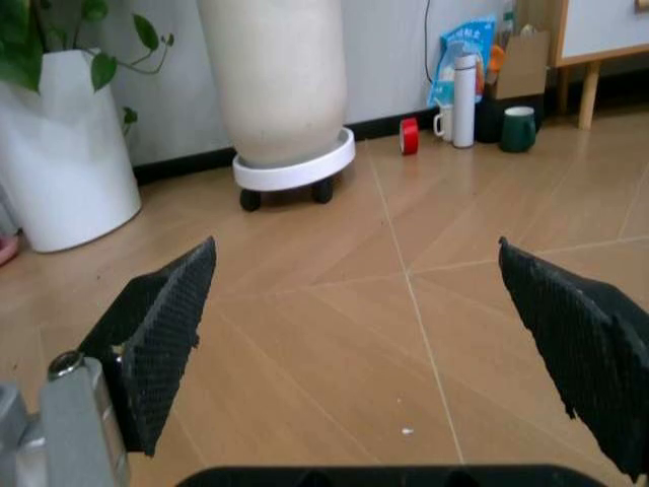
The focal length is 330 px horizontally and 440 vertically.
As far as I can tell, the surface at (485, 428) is 391 millimeters from the camera.
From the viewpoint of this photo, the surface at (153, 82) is 1359 millimeters away.
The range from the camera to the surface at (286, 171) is 901 millimeters.
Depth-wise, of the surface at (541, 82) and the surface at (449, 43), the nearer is the surface at (541, 82).
